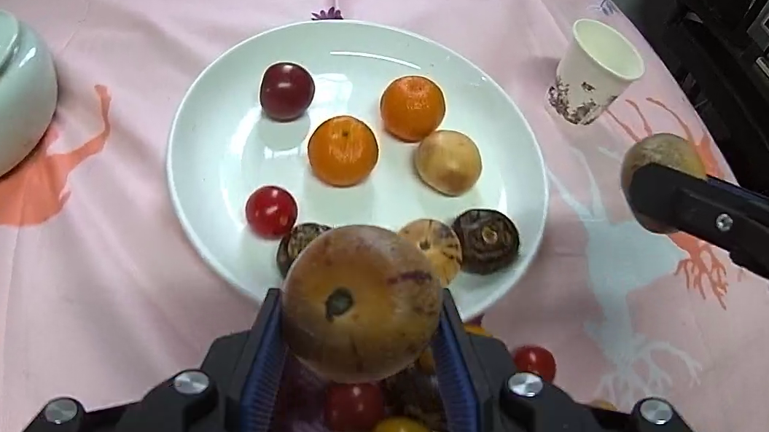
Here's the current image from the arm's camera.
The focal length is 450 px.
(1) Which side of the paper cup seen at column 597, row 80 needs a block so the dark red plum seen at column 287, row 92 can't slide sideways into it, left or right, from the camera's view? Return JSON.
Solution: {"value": "left"}
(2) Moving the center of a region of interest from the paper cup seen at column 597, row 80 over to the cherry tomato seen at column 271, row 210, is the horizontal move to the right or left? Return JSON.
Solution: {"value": "left"}
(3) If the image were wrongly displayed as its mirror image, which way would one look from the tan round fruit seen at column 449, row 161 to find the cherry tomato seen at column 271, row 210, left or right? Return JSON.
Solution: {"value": "right"}
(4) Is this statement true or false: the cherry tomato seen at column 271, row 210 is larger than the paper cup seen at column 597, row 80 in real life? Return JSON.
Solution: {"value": "false"}
